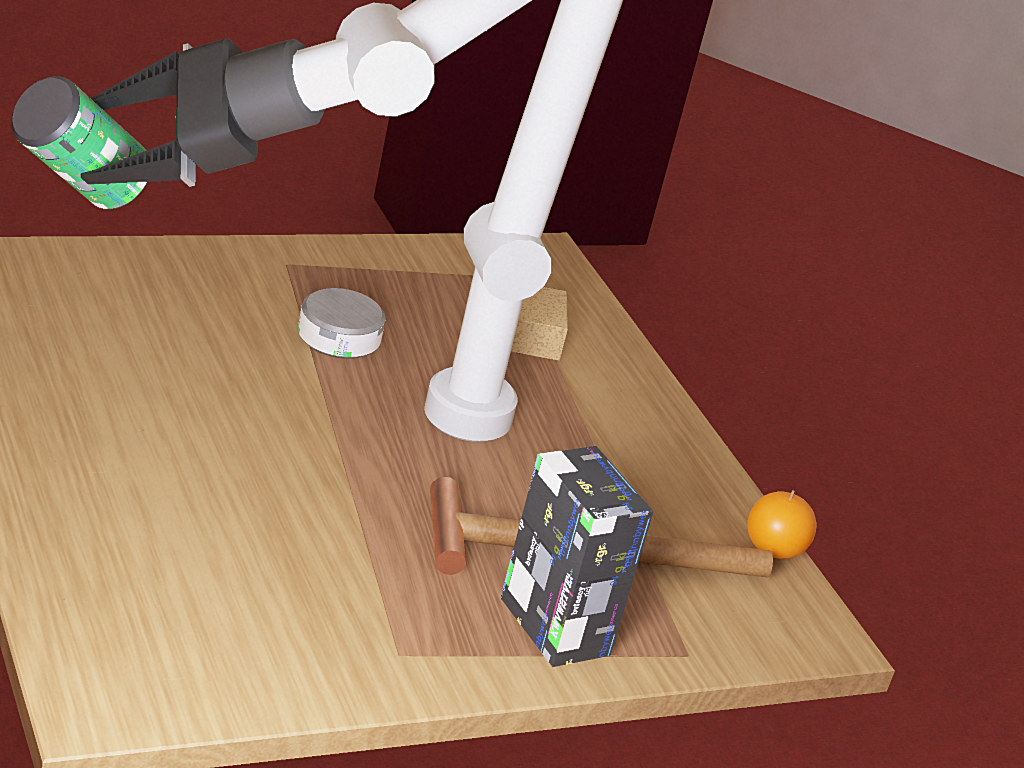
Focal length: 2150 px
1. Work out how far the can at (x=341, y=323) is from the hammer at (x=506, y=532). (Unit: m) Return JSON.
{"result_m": 0.33}
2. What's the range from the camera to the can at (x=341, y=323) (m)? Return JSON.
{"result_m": 2.14}
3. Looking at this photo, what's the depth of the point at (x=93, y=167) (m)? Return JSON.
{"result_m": 1.81}
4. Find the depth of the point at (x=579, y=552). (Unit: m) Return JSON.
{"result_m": 1.75}
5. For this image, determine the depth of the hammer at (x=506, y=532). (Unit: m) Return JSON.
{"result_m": 1.92}
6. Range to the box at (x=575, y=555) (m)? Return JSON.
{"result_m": 1.76}
